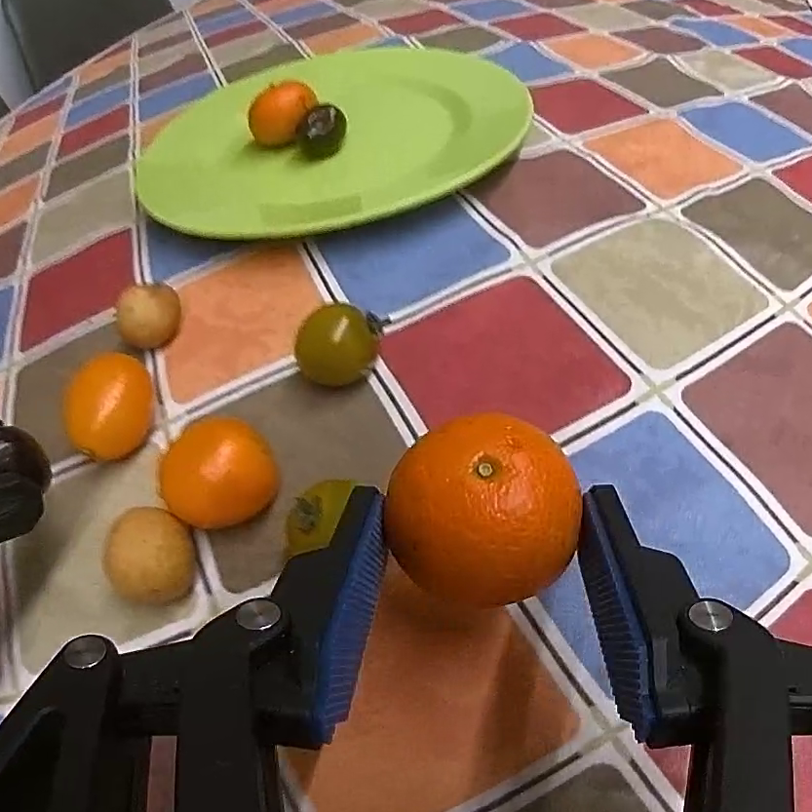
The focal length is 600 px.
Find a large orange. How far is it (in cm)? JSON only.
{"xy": [482, 519], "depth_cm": 10.3}
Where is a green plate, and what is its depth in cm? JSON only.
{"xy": [433, 118], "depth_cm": 32.4}
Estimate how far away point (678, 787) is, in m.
0.108
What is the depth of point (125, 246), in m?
0.266
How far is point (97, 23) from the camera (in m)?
0.892
